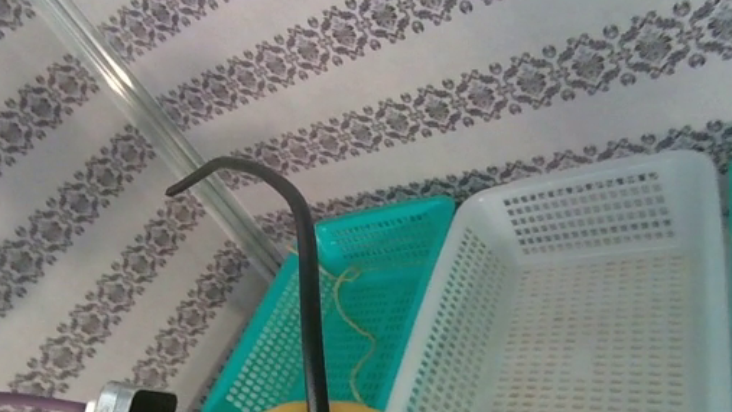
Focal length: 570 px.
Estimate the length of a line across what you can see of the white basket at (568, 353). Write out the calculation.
Physical size ≈ 26.4 cm
Opposite edges: (412, 336), (726, 323)
Apparent size = √((726 - 412)² + (336 - 323)²) = 314 px
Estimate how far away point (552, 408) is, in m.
0.541
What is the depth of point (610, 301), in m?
0.592
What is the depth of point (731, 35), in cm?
50.5
